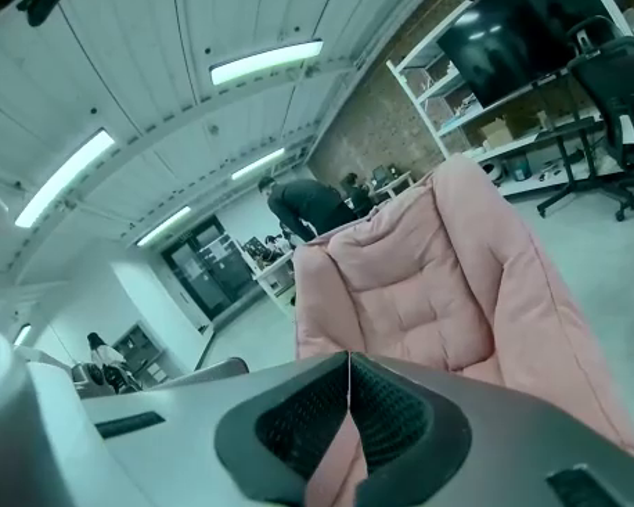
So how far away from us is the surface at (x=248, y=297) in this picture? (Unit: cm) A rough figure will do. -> roughly 492 cm
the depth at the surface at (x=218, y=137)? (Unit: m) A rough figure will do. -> roughly 2.99 m
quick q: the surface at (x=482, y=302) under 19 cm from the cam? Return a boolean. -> false
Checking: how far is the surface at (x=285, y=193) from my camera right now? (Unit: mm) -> roughly 1607 mm
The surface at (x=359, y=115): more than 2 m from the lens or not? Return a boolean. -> true
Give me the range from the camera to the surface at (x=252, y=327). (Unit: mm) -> roughly 3543 mm
